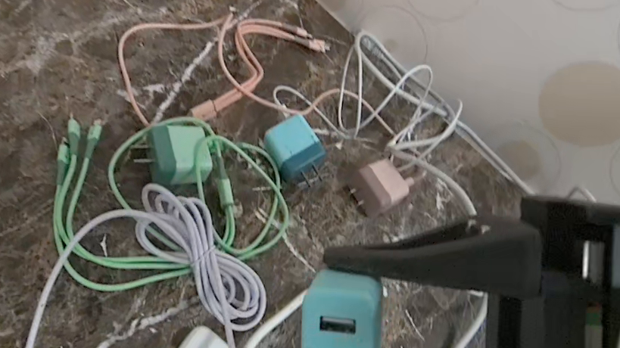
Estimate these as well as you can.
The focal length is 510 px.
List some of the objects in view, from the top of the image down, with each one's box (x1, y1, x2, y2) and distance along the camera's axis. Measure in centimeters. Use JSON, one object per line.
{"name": "white cable", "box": [273, 34, 462, 156], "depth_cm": 64.4}
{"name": "blue charger", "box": [263, 115, 326, 183], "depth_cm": 45.1}
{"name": "green charger", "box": [148, 123, 213, 188], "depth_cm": 40.2}
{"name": "pink charger", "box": [347, 158, 412, 217], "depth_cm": 47.6}

